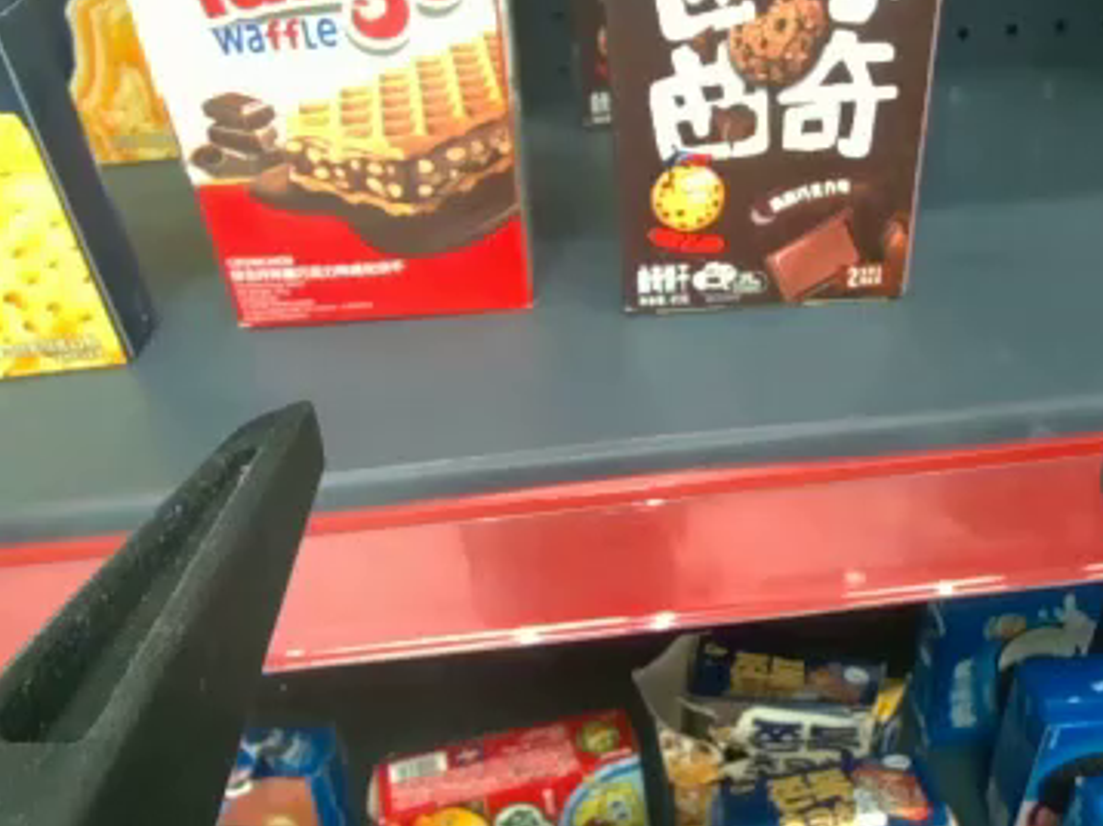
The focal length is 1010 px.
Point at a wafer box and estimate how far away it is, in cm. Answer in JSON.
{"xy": [340, 124], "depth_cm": 29.2}
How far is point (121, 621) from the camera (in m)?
0.092
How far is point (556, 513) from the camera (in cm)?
26.0
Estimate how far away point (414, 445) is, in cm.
27.3
